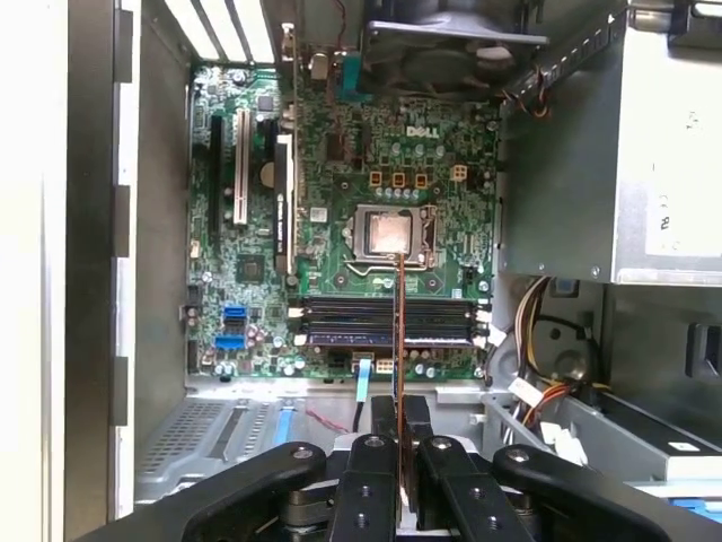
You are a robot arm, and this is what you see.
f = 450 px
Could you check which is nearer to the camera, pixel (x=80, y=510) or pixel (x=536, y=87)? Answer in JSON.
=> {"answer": "pixel (x=80, y=510)"}
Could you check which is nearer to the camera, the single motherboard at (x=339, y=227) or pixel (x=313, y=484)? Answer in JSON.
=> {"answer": "pixel (x=313, y=484)"}
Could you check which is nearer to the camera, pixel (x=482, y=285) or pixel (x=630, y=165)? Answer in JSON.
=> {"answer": "pixel (x=630, y=165)"}
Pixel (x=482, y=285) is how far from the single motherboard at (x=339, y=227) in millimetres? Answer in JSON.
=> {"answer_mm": 128}
